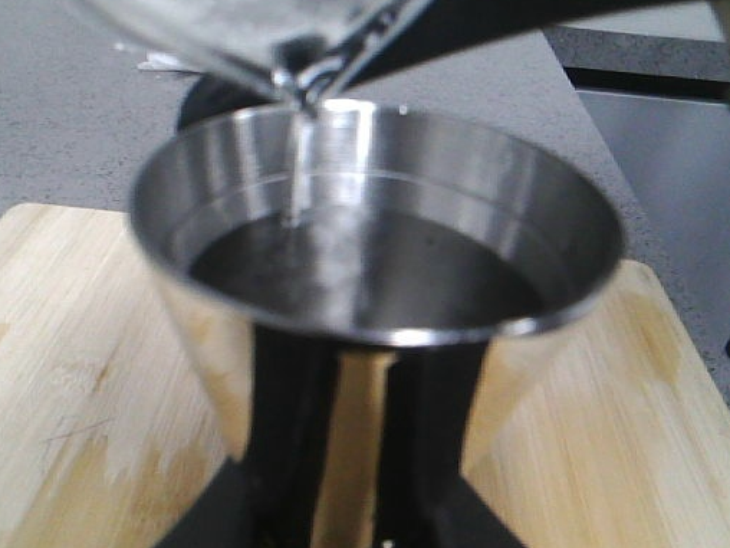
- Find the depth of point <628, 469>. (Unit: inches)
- roughly 8 inches
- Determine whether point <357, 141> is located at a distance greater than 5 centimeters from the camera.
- yes
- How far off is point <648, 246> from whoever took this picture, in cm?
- roughly 36 centimeters
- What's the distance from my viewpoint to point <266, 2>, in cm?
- roughly 8 centimeters
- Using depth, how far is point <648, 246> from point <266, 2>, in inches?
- roughly 13 inches
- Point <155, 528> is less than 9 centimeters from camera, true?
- no
